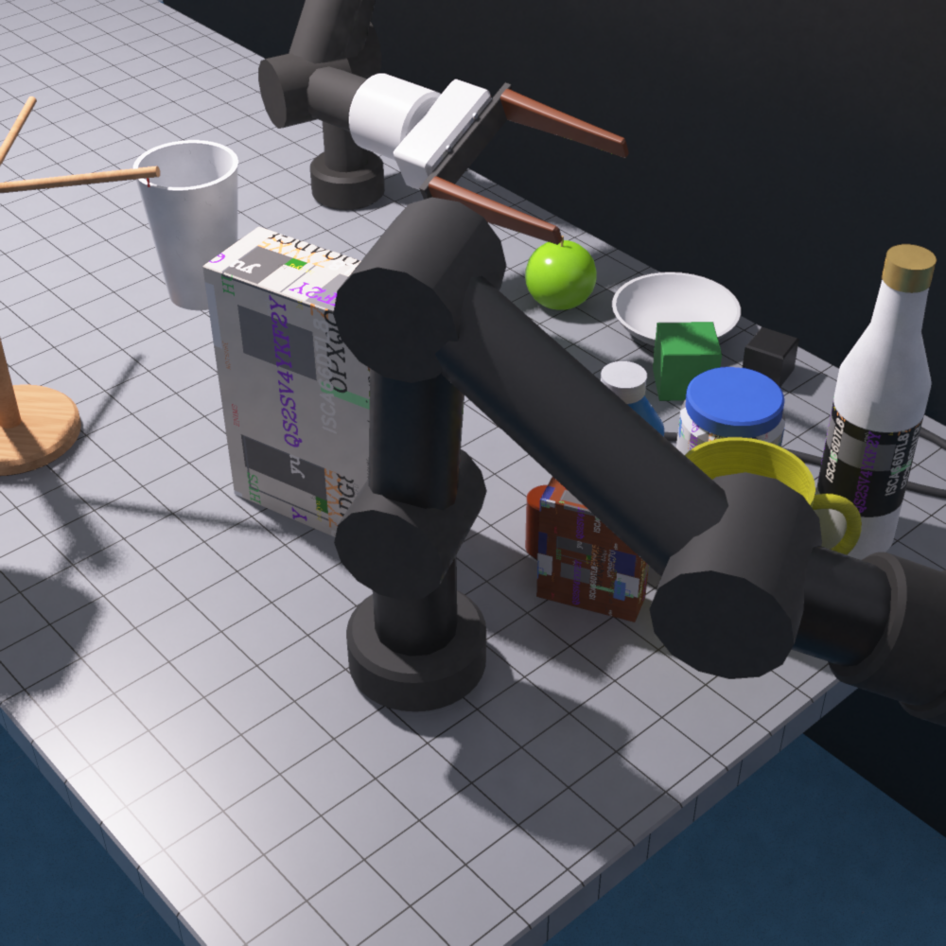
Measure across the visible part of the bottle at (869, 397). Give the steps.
Physical size ≈ 5.9 cm
Edges: (835, 389), (924, 411)
Apparent size = √((924 − 835)² + (411 − 389)²) = 92 px
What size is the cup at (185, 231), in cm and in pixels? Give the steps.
Physical size ≈ 11.8 cm
Edges: (185, 141), (185, 308)
Apparent size = 308 − 141 = 167 px
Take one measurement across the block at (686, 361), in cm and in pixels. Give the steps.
Physical size ≈ 5.5 cm
Edges: (653, 361), (720, 361)
Apparent size = 720 − 653 = 67 px
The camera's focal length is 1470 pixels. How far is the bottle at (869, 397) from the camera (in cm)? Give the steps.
Depth = focal length × physical size / apparent size = 1470 × 5.9 / 92 = 94.3 cm
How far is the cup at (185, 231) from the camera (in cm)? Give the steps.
Depth = focal length × physical size / apparent size = 1470 × 11.8 / 167 = 103.9 cm
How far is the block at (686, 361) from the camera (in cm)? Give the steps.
Depth = focal length × physical size / apparent size = 1470 × 5.5 / 67 = 120.7 cm
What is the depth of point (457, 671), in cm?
92.0
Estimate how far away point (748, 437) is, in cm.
101.6
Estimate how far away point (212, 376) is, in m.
1.215
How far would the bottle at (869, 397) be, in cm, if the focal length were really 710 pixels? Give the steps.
Depth = focal length × physical size / apparent size = 710 × 5.9 / 92 = 45.5 cm
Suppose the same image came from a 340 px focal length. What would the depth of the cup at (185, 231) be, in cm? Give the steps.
Depth = focal length × physical size / apparent size = 340 × 11.8 / 167 = 24.0 cm
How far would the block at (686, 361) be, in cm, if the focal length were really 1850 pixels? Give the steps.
Depth = focal length × physical size / apparent size = 1850 × 5.5 / 67 = 151.9 cm
